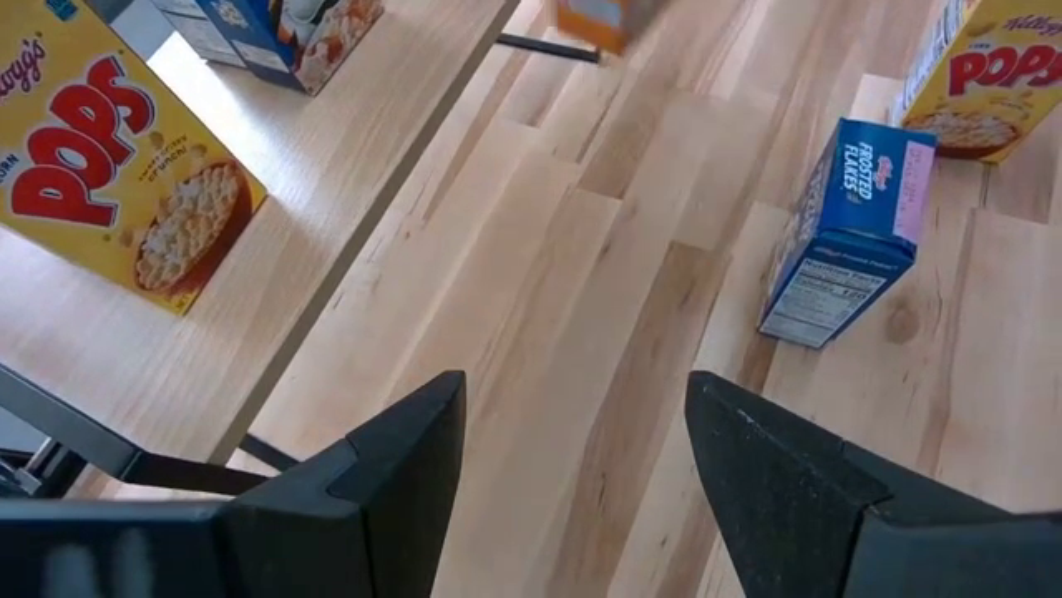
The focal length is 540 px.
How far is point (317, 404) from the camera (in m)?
0.372
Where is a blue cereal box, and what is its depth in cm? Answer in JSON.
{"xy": [847, 249], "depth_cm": 23.8}
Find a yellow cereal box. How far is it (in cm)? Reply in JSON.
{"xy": [130, 193], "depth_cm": 20.1}
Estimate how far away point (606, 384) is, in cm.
34.8
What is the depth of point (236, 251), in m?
0.249
